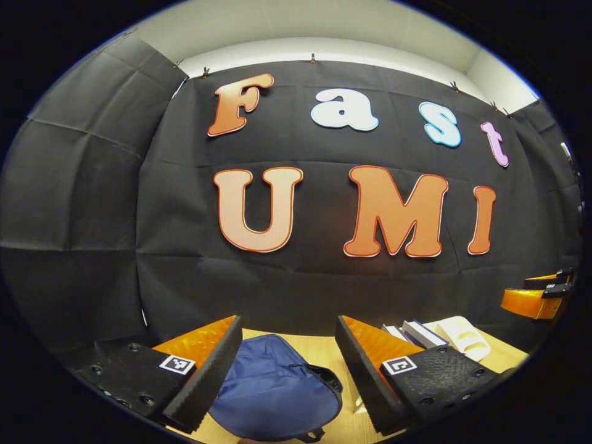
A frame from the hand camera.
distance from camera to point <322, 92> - 63.4 cm.
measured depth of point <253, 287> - 68.9 cm.
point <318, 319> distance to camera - 68.5 cm.
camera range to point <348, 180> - 63.6 cm.
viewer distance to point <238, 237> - 67.7 cm.
